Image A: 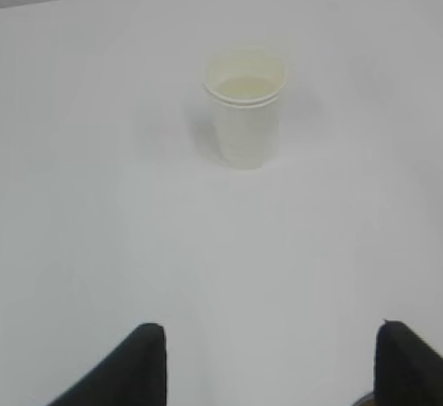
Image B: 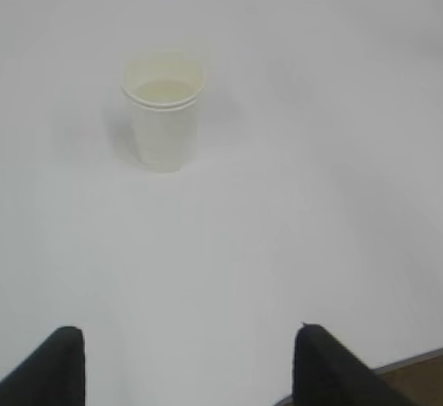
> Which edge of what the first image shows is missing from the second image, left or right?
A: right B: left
B
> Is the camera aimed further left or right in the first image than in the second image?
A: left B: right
A
